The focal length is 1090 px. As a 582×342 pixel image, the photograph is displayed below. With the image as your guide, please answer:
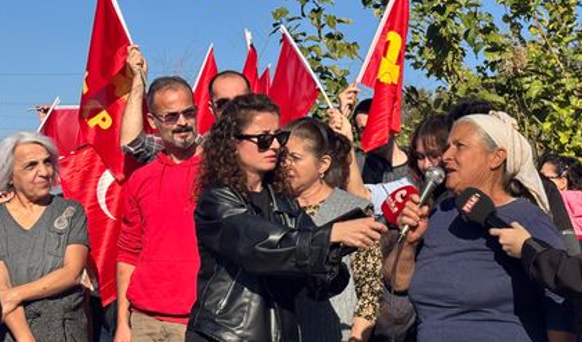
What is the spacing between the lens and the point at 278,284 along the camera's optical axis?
15.4 ft

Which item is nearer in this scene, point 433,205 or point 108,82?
point 433,205

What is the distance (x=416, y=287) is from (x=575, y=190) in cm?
340

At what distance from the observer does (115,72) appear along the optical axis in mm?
7508

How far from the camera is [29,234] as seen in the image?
6.76 m

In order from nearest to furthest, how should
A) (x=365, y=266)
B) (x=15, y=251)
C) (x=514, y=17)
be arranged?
1. (x=365, y=266)
2. (x=15, y=251)
3. (x=514, y=17)

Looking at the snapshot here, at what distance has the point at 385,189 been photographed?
22.9ft

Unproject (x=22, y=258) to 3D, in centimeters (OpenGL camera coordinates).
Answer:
(-162, -53, -670)

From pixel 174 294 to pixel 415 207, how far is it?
78.3 inches

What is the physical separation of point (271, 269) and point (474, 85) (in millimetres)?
4025

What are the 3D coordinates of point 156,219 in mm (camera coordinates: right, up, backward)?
(-732, -264, -6013)

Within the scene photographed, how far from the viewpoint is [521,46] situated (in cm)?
863

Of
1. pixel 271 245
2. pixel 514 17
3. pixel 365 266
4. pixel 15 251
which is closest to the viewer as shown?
pixel 271 245

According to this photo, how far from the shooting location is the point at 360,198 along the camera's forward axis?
233 inches

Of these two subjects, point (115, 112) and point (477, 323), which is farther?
point (115, 112)

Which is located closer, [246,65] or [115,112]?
[115,112]

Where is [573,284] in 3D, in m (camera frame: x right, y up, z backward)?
(0.97, -0.39, -3.72)

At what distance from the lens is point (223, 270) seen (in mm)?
4659

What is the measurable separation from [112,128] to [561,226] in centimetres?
350

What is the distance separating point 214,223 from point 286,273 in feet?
1.39

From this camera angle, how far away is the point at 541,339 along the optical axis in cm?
442

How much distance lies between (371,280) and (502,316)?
53.1 inches

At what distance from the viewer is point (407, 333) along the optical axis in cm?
620
